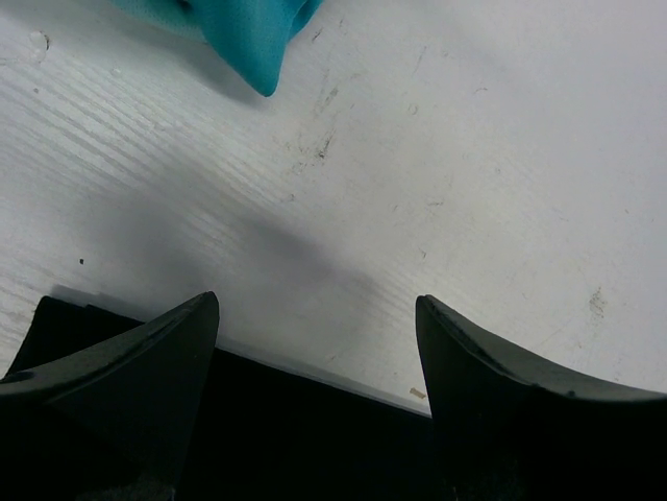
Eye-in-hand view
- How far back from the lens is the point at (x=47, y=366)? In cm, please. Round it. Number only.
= 8
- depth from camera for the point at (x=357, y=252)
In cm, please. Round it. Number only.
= 18
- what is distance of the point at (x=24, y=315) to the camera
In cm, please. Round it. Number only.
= 13
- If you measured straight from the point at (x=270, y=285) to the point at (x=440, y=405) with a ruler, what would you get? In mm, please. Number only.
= 79
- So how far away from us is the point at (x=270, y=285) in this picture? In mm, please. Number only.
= 164
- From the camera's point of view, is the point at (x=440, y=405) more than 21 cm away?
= Nope.
